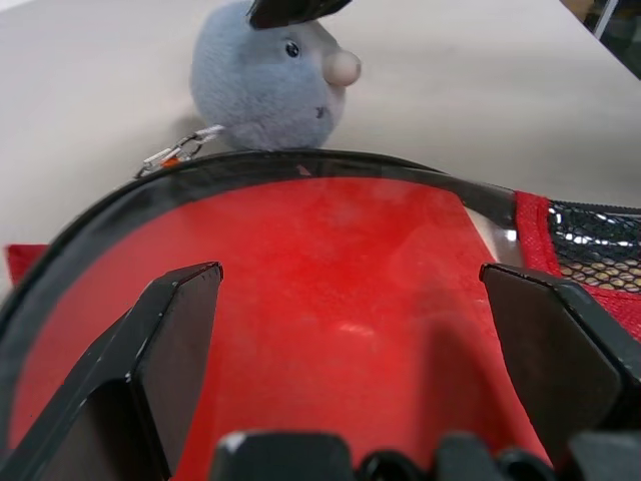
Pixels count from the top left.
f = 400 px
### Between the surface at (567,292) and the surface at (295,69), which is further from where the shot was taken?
The surface at (295,69).

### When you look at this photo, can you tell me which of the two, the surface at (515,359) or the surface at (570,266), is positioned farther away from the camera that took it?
The surface at (570,266).

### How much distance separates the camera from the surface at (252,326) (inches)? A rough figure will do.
4 in.

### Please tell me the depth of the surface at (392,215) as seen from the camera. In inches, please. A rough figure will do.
6 in.

